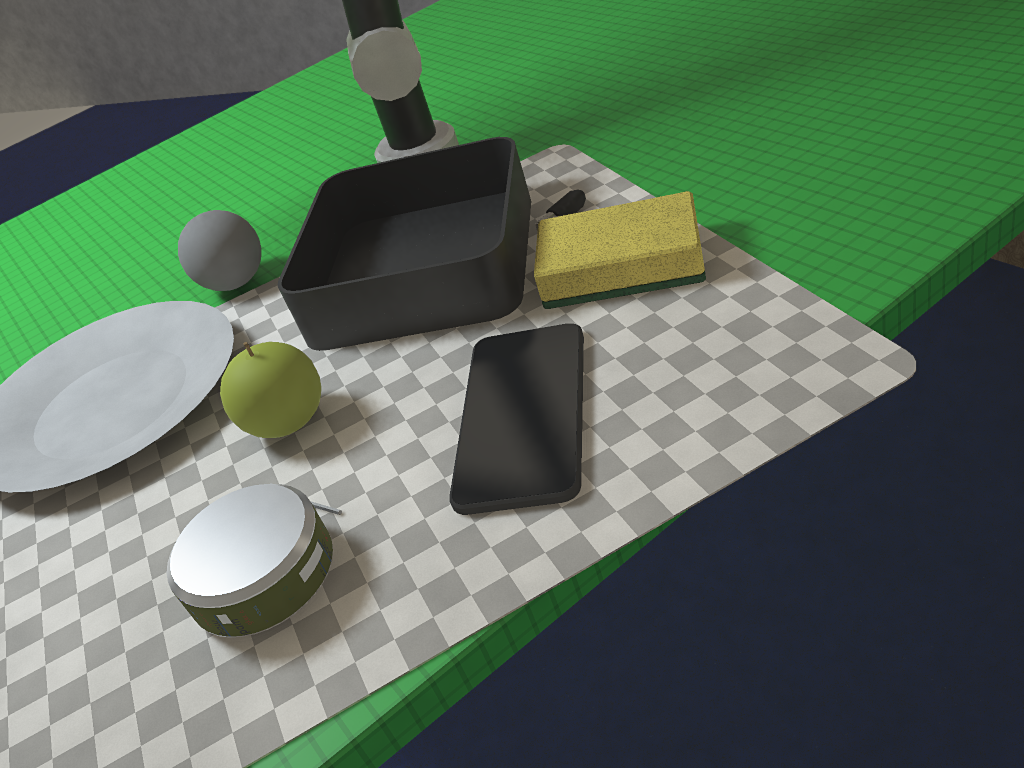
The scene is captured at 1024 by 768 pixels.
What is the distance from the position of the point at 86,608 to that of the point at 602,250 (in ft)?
1.28

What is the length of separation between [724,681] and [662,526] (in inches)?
40.68

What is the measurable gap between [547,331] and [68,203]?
698 mm

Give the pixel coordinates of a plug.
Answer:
[565, 205]

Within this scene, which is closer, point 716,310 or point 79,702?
point 79,702

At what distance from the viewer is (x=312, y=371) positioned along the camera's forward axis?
0.61 metres

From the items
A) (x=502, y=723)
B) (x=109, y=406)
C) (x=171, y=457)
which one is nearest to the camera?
(x=171, y=457)

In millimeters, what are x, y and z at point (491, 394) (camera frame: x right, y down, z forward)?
(-13, 7, 588)

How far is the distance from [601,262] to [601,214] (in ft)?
0.20

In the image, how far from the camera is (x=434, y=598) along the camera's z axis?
0.49 meters

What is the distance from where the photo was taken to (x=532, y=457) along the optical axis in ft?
1.76

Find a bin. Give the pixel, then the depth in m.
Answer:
[410,234], 0.784 m

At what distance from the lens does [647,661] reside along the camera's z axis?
1.51m

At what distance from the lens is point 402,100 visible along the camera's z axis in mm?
812

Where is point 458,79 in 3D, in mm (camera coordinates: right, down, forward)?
(-59, -334, 1033)

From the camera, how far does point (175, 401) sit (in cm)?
68.1

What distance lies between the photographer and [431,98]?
1.01m

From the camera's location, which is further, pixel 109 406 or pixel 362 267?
pixel 362 267

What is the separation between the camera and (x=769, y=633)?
1488mm
